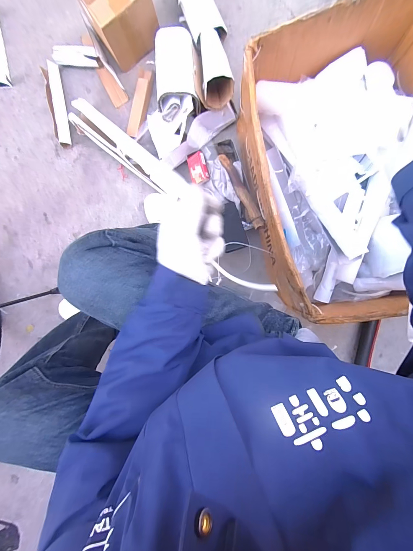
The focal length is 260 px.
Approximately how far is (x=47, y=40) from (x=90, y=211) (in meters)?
0.538

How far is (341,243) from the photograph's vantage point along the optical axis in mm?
594

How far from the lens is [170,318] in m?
0.330

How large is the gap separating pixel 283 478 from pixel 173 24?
3.621 feet

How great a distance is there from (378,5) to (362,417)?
78.2 centimetres

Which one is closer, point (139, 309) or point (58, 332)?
point (139, 309)

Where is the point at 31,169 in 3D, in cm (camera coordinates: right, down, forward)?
(-60.7, -36.9, 89.4)

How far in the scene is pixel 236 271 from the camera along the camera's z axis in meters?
0.848

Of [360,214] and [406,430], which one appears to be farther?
[360,214]

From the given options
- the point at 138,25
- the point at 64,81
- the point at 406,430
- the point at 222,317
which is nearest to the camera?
the point at 406,430

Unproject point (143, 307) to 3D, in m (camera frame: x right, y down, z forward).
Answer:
(-0.083, 0.043, 0.339)

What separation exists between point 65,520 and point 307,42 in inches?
36.30

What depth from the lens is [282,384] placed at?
0.748 ft

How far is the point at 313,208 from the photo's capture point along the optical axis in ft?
2.069

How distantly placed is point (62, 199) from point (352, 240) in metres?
0.907

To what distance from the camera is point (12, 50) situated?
82.3 centimetres

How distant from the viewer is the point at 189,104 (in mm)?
684

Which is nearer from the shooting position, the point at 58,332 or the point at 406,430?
the point at 406,430

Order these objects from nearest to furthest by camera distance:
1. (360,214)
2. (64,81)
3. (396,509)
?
(396,509) < (360,214) < (64,81)

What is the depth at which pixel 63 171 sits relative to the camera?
2.911ft

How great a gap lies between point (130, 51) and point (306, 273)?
83.6 cm

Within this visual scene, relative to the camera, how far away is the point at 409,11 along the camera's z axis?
55.6 cm

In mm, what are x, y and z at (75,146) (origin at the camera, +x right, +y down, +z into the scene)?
(-439, -430, 861)
